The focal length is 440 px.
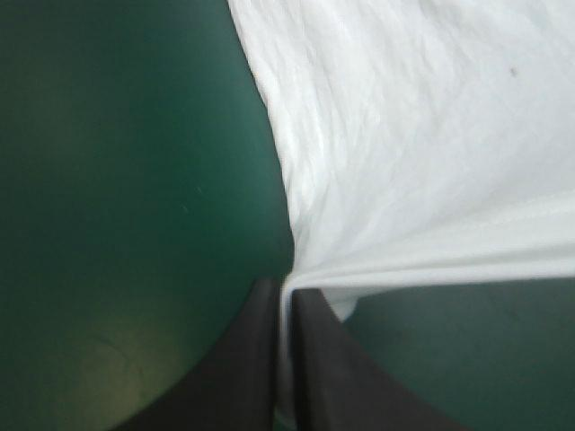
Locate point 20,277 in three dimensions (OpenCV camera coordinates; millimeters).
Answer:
(-143, 46, 243)

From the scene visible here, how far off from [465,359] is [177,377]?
0.14 meters

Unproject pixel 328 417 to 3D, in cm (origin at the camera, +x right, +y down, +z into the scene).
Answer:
(0.6, 3.0, 6.1)

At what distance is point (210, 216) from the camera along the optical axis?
0.24 m

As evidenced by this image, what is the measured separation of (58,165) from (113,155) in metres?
0.03

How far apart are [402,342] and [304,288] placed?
0.14m

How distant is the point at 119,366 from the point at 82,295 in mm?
42

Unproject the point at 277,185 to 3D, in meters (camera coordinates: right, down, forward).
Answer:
(-0.004, -0.004, 0.238)

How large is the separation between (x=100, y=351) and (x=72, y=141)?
0.385 feet

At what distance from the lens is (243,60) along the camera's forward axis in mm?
256

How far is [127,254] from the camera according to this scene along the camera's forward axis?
240mm

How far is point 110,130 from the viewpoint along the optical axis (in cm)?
25.4

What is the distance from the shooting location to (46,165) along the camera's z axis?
254 millimetres

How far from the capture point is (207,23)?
0.859 ft

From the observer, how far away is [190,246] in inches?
9.38

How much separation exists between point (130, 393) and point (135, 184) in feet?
0.36

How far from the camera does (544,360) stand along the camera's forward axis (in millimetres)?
215

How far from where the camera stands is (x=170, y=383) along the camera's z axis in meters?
0.23
